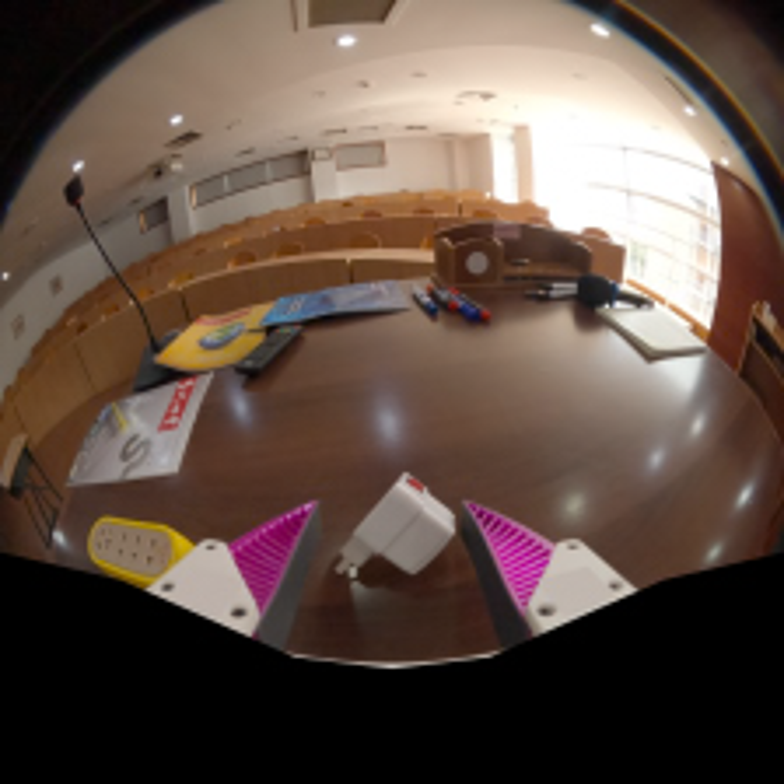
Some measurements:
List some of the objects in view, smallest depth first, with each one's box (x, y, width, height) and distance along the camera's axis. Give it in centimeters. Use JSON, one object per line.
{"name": "white power adapter", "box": [336, 472, 119, 106], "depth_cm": 15.1}
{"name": "black gooseneck microphone", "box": [63, 175, 119, 217], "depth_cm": 41.6}
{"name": "black remote control", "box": [234, 326, 67, 48], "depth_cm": 45.4}
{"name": "yellow booklet", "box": [154, 304, 119, 67], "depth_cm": 51.9}
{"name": "black handheld microphone", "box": [578, 273, 76, 35], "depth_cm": 52.5}
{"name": "wooden desk organizer", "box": [434, 220, 158, 67], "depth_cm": 58.4}
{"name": "blue brochure", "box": [262, 280, 148, 46], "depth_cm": 60.2}
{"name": "wooden chair", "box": [350, 231, 32, 17], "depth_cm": 242.9}
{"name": "wooden chair", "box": [273, 242, 31, 17], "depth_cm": 276.7}
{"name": "wooden chair", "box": [168, 270, 28, 20], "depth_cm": 293.9}

